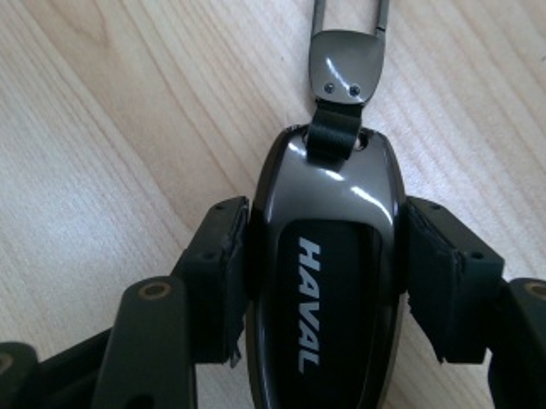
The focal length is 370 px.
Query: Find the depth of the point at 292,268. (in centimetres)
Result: ~8.1 cm
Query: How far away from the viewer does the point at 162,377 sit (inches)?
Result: ~2.0 in
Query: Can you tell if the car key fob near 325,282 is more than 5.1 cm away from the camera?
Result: yes
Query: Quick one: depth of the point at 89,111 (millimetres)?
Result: ~117 mm
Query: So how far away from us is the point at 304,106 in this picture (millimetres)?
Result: ~111 mm
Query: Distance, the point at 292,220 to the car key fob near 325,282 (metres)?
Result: ~0.015 m
